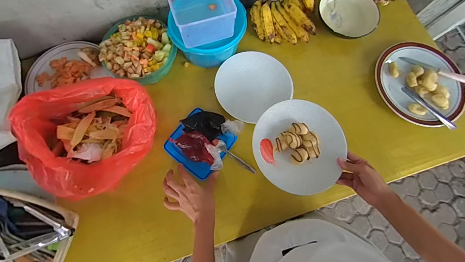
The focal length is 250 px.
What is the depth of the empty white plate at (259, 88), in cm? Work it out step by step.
Edge pixels: (220, 105), (282, 63)
Physical span: about 20.4 cm
Span in pixels = sqrt((282 - 220)^2 + (105 - 63)^2) = 75 px
Depth = focal length * physical span / span in pixels = 250 * 20.4 / 75 = 68.0 cm
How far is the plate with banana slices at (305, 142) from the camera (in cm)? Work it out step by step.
Edge pixels: (299, 99), (299, 195)
Physical span: about 21.0 cm
Span in pixels = 195 - 99 = 96 px
Depth = focal length * physical span / span in pixels = 250 * 21.0 / 96 = 54.7 cm
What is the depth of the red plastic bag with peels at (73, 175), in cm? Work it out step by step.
Edge pixels: (8, 121), (157, 121)
Physical span: about 32.7 cm
Span in pixels = 157 - 8 = 149 px
Depth = focal length * physical span / span in pixels = 250 * 32.7 / 149 = 54.9 cm
